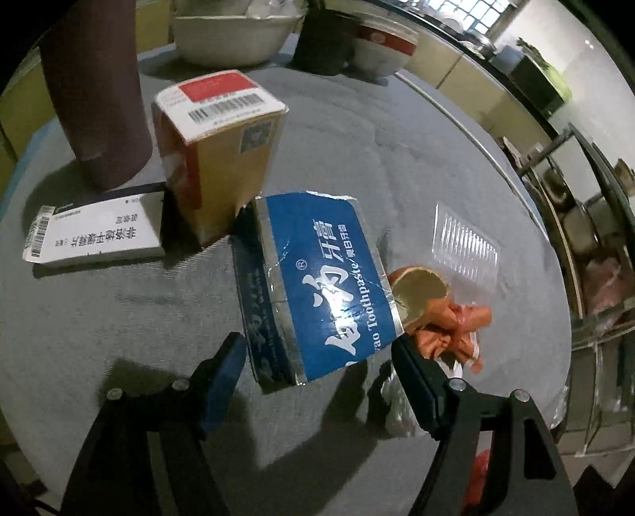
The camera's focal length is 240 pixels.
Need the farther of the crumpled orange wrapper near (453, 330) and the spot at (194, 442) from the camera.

The crumpled orange wrapper near (453, 330).

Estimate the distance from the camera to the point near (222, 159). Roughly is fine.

Approx. 84 mm.

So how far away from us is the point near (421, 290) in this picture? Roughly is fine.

Approx. 146 mm.

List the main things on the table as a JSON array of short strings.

["blue and white box", "brown box with a white and red end", "white box with a barcode", "dark cylinder", "white bowl", "black container", "white tub with a red band", "clear ridged plastic tray", "crumpled orange plastic", "round tan object"]

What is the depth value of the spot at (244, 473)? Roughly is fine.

Approx. 98 mm.

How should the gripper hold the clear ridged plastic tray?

Gently by its edge, without squeezing hard.

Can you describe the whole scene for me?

A round table with a grey cover holds several boxes, some containers and a bit of crumpled plastic, with two black gripper fingers reaching in from the bottom. Behind it are a counter under a window and a metal rack on the right, so it looks like a kitchen.

